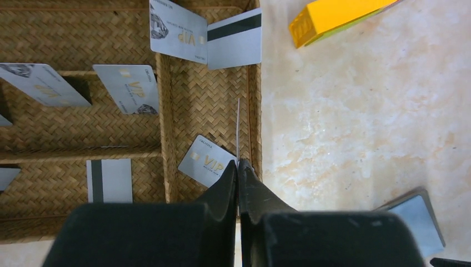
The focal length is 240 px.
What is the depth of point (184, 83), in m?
0.300
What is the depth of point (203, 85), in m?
0.302
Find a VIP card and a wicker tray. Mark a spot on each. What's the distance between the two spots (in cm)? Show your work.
VIP card: pixel (204, 161), depth ~ 31.0 cm
Wicker tray: pixel (166, 144), depth ~ 25.2 cm
Gap in the image plane ~ 4.0 cm
Depth gap = 31.0 - 25.2 = 5.8 cm
Total distance = sqrt(gap in the image plane**2 + depth gap**2) = sqrt(4.0**2 + 5.8**2) = 7.0 cm
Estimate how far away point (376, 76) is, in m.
0.326
